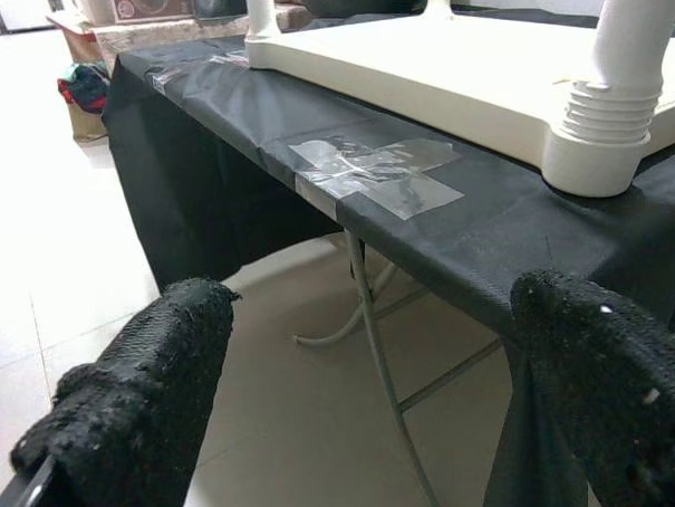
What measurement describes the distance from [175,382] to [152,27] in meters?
1.182

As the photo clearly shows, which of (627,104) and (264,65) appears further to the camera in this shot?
(264,65)

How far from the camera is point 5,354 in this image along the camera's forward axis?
1082 millimetres

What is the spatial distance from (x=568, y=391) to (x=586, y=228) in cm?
20.3

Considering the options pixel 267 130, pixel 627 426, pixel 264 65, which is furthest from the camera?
pixel 264 65

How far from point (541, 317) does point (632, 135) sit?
24.6 centimetres

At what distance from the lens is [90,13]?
102.3 cm

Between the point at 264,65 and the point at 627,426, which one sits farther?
the point at 264,65

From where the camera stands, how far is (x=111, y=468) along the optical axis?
0.188 ft

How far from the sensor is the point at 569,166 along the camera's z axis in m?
0.287

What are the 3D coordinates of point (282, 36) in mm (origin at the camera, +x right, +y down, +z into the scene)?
(-76, -304, 635)

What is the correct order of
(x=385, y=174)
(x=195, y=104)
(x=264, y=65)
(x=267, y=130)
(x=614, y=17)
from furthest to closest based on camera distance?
(x=264, y=65), (x=195, y=104), (x=267, y=130), (x=385, y=174), (x=614, y=17)

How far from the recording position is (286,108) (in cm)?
47.6

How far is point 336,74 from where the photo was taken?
51.1 centimetres

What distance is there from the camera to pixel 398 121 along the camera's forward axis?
427 millimetres

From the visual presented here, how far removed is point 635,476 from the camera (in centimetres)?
6.3

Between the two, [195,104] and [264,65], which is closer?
[195,104]

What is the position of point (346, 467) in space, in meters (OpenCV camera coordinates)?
(0.017, 0.393, 0.831)

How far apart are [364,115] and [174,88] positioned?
272mm

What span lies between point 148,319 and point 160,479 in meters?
0.024

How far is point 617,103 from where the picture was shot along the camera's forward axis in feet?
0.875

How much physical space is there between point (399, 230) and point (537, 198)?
0.316 feet

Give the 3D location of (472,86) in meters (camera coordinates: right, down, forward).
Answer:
(0.116, -0.142, 0.386)
